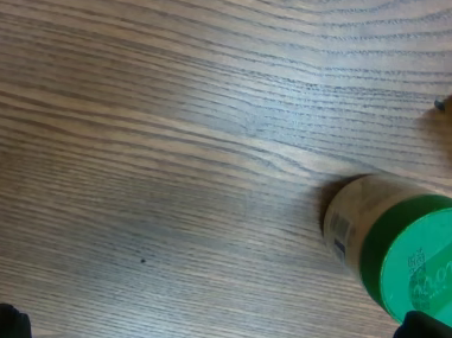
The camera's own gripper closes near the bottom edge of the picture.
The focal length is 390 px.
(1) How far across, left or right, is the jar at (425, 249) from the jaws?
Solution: Approximately 10.1 cm right.
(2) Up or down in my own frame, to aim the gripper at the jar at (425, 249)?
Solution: You'd move down.
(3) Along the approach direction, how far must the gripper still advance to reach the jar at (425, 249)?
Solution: Close to 7.8 cm.
